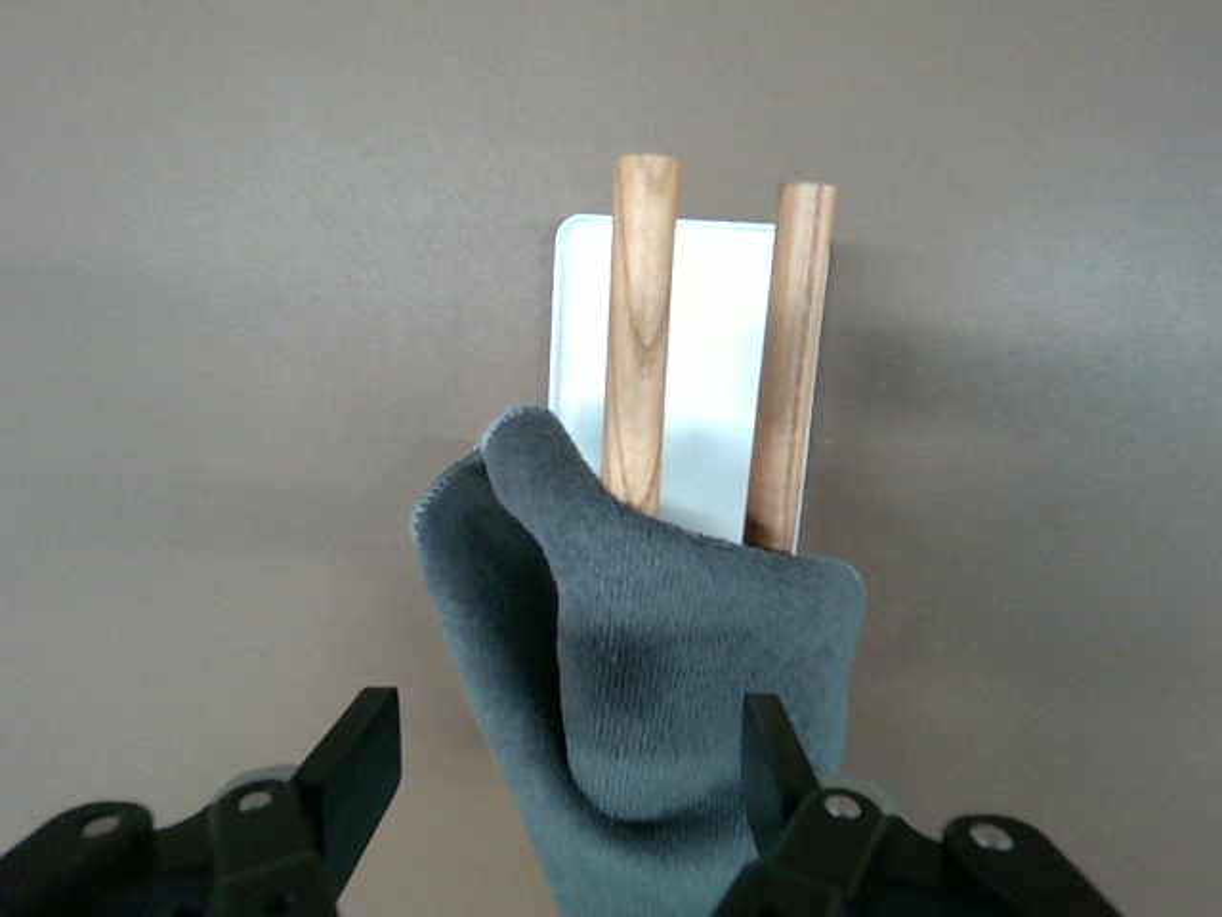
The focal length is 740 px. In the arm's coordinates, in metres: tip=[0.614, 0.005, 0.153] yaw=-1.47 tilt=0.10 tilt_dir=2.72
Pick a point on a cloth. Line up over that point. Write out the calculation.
Cloth: at (650, 650)
Spot straight below the gripper: (579, 705)
Gap right in the image: about 0.019 m
Gap up in the image: about 0.015 m
Image right, in the arm's axes = (cos(yaw), sin(yaw)) = (cos(-1.47), sin(-1.47)) = (0.101, -0.995)
Image up, in the arm's axes = (-sin(yaw), cos(yaw)) = (0.995, 0.101)
Move = gap right * image right + gap up * image up = 0.019 * (0.101, -0.995) + 0.015 * (0.995, 0.101) = (0.017, -0.017) m
New position = tip + move = (0.614, 0.005) + (0.017, -0.017) = (0.631, -0.012) m
Distance to move = sqrt(0.017^2 + (-0.017)^2) = 0.024 m
Lined up before the move (within 0.02 m)? 0.024 >= 0.02, so no
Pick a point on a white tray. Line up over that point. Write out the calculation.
White tray: at (718, 342)
Spot straight below the gripper: (579, 705)
Gap right in the image: about 0.045 m
Gap up in the image: about 0.086 m
Image right, in the arm's axes = (cos(yaw), sin(yaw)) = (cos(-1.47), sin(-1.47)) = (0.101, -0.995)
Image up, in the arm's axes = (-sin(yaw), cos(yaw)) = (0.995, 0.101)
Move = gap right * image right + gap up * image up = 0.045 * (0.101, -0.995) + 0.086 * (0.995, 0.101) = (0.090, -0.036) m
New position = tip + move = (0.614, 0.005) + (0.090, -0.036) = (0.704, -0.031) m
Distance to move = sqrt(0.090^2 + (-0.036)^2) = 0.097 m
Lined up before the move (within 0.02 m)? 0.097 >= 0.02, so no
